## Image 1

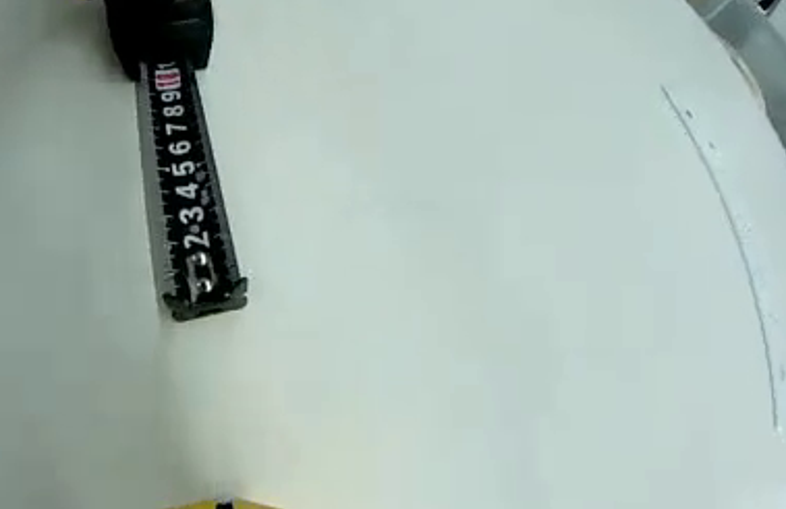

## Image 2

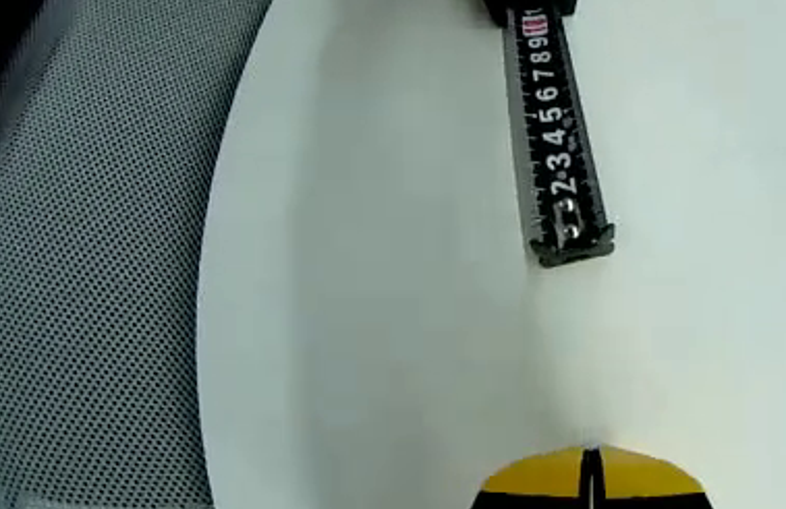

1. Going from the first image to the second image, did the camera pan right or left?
left
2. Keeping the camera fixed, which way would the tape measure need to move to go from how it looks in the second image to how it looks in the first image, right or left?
left
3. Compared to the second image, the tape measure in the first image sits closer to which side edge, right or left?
left
